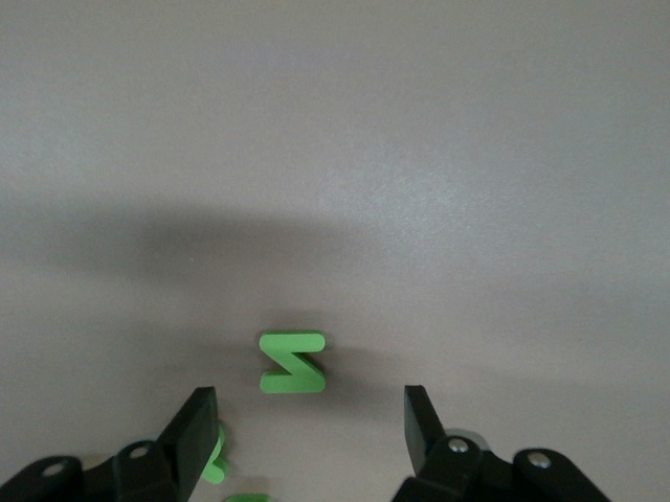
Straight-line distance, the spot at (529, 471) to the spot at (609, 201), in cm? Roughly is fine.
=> 16 centimetres
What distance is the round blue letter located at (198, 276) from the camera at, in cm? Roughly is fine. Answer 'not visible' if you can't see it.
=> not visible
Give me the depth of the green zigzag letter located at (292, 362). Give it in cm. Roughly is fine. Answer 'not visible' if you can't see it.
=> 20 centimetres
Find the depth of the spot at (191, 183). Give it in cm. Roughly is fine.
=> 20 centimetres
